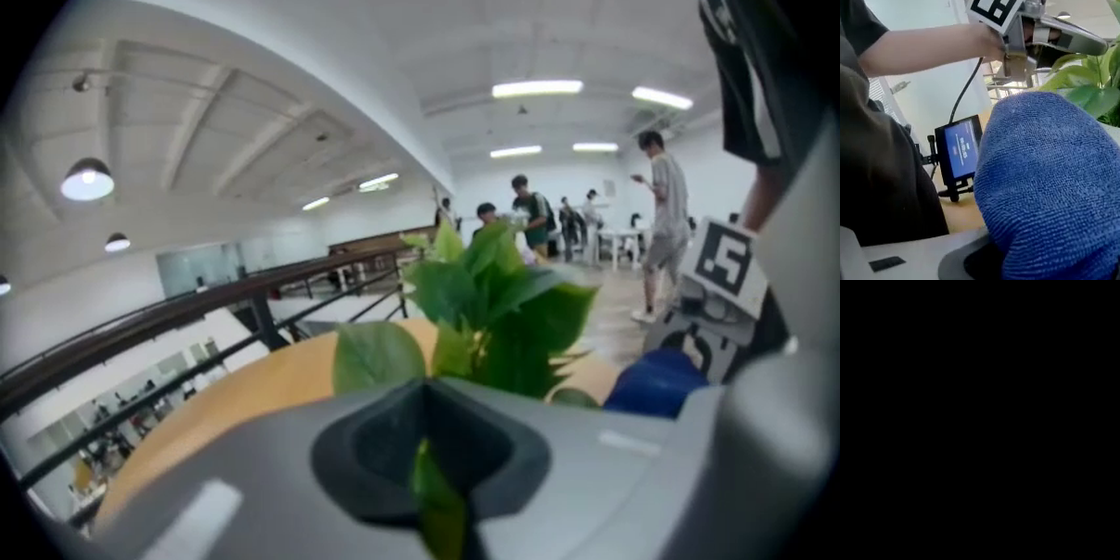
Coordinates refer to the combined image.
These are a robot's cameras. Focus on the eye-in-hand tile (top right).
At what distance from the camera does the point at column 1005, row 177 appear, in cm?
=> It's about 7.2 cm away.
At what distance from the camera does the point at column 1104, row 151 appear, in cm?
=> It's about 5.1 cm away.
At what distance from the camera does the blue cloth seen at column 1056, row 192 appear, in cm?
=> It's about 5.4 cm away.
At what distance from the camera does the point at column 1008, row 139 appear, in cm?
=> It's about 8.0 cm away.
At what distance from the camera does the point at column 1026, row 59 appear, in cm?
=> It's about 18.6 cm away.
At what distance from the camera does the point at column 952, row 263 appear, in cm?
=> It's about 5.5 cm away.
